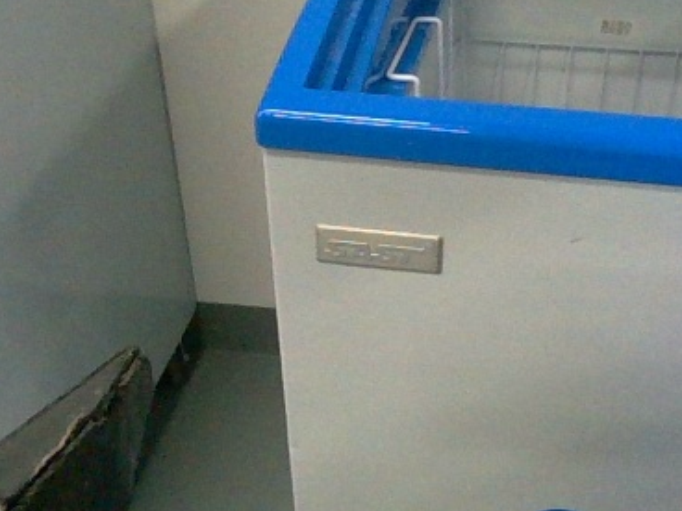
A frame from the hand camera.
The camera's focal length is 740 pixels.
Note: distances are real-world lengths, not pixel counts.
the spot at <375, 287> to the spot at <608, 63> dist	56.8 centimeters
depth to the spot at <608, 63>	84.7 centimeters
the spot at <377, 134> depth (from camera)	37.2 centimeters
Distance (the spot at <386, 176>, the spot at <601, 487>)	25.8 centimeters
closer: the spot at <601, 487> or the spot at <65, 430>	The spot at <65, 430>
